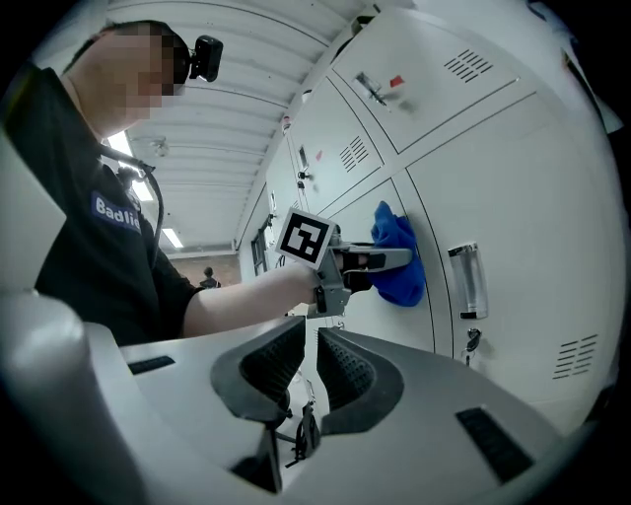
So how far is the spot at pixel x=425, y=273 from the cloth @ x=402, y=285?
That's roughly 0.046 m.
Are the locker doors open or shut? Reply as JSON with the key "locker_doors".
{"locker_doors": "shut"}
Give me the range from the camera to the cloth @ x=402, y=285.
Roughly 0.201 m.
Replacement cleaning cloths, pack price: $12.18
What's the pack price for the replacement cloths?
$12.18
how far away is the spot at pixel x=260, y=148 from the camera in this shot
Close to 1.682 m.
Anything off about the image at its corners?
Yes, dark fisheye vignetting
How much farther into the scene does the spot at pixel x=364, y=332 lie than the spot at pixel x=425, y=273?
It's 0.104 m deeper.
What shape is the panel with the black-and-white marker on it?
The marker panel is square.
